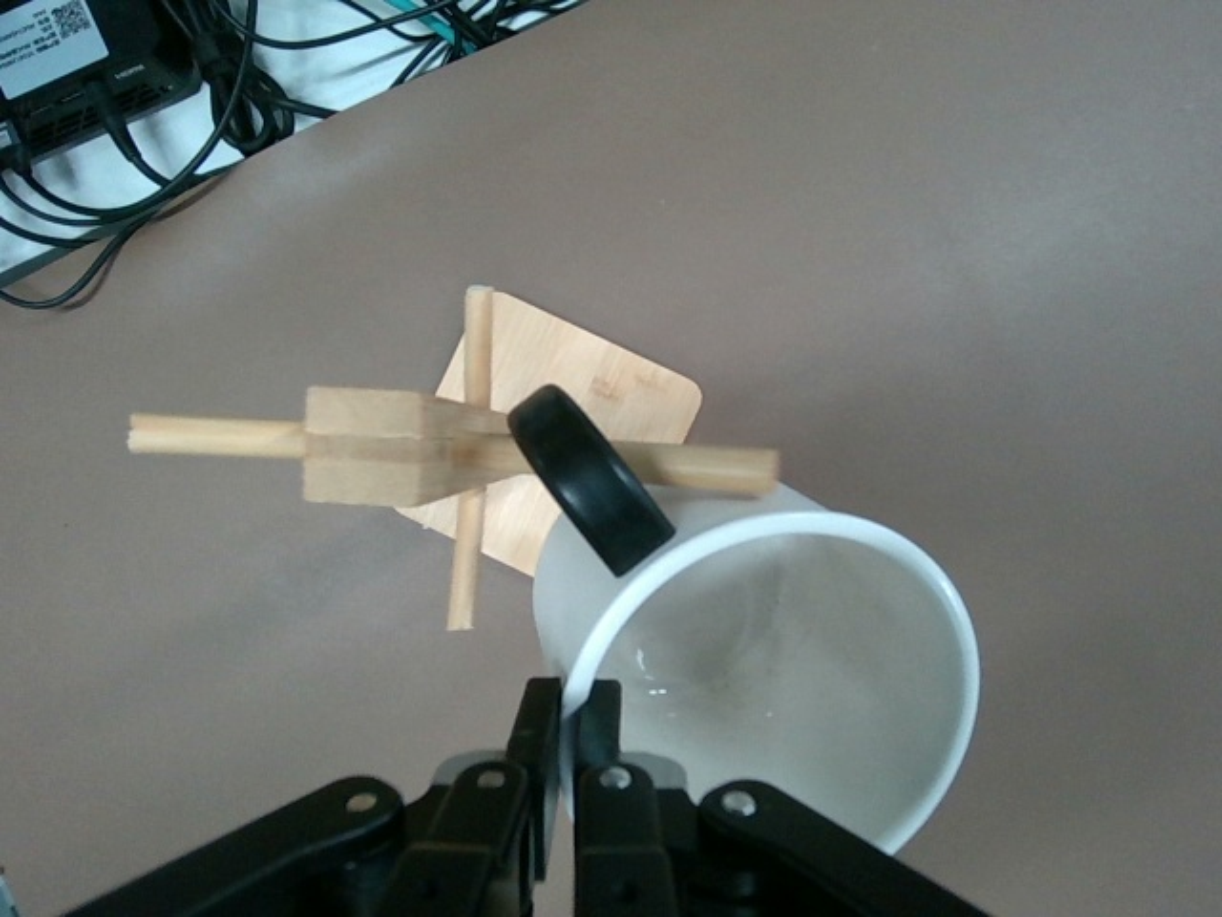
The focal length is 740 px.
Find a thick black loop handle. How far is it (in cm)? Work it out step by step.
Pixel: (583, 472)
Edge pixels: (527, 400), (646, 554)
Size in the image = √((646 - 527)² + (554 - 400)²) = 195 px
Actual size ≈ 4.2 cm
Depth = focal length · actual size / size in the image = 740 · 4.2 / 195 = 15.9 cm
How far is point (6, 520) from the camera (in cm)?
49.9
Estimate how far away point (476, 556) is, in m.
0.26
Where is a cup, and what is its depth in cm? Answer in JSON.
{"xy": [787, 648], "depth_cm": 22.6}
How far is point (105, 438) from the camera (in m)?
0.50
